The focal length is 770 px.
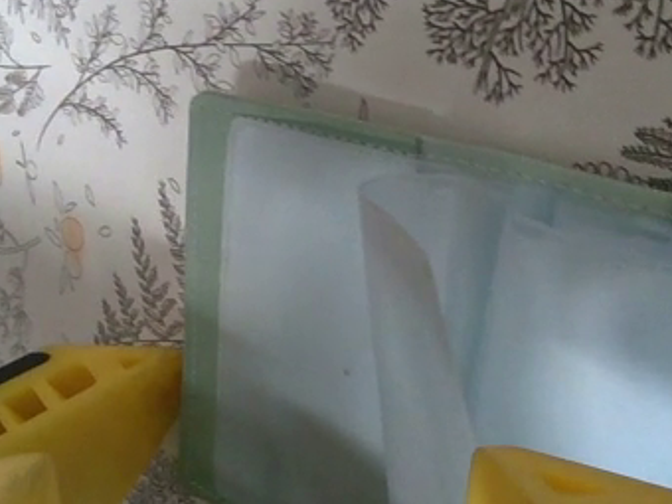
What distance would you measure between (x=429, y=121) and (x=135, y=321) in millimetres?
117

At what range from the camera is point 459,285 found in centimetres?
14.1

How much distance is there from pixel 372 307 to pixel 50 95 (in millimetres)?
136

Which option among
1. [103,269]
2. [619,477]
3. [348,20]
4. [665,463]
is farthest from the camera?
[103,269]

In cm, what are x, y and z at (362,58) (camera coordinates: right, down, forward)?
(0.5, -3.8, 15.0)

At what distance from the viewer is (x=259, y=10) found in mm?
165

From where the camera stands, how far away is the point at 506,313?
0.136m

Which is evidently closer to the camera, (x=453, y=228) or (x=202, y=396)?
(x=453, y=228)

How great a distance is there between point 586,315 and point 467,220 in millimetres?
25

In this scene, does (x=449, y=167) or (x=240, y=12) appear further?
(x=240, y=12)

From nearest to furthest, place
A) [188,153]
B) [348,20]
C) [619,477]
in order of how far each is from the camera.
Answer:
1. [619,477]
2. [348,20]
3. [188,153]

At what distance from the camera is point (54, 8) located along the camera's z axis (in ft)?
0.725

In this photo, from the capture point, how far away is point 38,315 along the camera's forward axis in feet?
0.858

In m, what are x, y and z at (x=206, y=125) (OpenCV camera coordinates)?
(-0.029, -0.029, 0.172)

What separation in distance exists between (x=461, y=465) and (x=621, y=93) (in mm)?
71

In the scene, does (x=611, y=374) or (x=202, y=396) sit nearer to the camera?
(x=611, y=374)

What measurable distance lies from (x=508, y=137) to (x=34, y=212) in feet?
0.577

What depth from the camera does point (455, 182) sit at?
0.137m

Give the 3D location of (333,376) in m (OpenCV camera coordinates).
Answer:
(-0.001, 0.026, 0.164)

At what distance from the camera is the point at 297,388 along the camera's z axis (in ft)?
0.562

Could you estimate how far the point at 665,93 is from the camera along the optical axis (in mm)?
116

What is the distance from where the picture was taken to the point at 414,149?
143 mm
